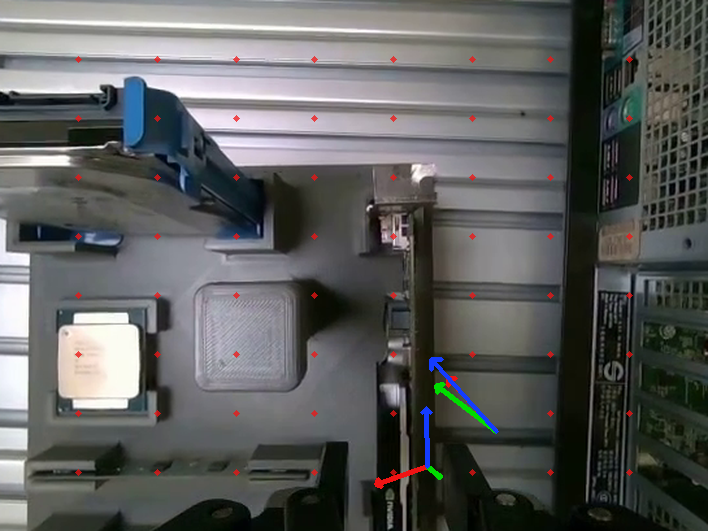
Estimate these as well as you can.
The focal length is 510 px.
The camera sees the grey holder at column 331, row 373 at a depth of 27 cm.
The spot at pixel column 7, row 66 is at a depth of 29 cm.
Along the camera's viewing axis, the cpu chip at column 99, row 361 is 26 cm out.
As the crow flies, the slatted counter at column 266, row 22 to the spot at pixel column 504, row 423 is 26 cm.
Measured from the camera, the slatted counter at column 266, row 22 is 29 cm away.
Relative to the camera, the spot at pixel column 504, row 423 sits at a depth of 28 cm.
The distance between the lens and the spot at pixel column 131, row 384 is 26 cm.
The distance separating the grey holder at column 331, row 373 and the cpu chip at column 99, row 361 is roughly 12 cm.
